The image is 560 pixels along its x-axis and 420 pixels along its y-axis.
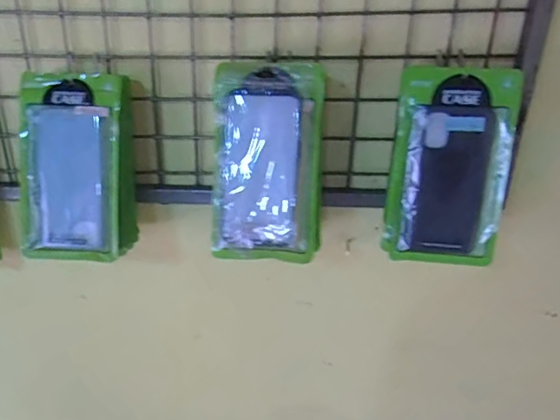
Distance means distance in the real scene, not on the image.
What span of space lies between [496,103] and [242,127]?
0.857 feet

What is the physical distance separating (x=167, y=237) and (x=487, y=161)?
419 millimetres

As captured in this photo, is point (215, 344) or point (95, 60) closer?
point (95, 60)

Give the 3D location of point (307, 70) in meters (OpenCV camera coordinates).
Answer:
(0.028, -0.142, 0.508)

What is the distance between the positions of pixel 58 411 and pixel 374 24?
820mm

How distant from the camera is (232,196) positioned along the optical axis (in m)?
0.52

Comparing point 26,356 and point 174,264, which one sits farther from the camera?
point 26,356

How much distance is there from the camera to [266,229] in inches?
20.44

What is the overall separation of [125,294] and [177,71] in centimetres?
36.3

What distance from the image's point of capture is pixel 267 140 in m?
0.51

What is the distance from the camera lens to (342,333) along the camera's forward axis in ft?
2.86

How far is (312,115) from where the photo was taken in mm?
514

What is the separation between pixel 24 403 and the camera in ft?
2.84

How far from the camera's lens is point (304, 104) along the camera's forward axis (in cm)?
50.8

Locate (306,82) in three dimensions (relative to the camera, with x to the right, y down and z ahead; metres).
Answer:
(0.026, -0.129, 0.503)

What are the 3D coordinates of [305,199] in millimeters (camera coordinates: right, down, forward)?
(26, -11, 526)

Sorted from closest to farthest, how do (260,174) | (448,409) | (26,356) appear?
(260,174)
(26,356)
(448,409)

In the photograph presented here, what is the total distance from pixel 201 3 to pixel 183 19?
2.8 centimetres

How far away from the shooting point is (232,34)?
1.871ft

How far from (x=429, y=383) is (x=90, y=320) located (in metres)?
0.60

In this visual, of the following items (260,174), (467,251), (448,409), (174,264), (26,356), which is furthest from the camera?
(448,409)

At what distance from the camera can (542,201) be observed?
2.181 ft
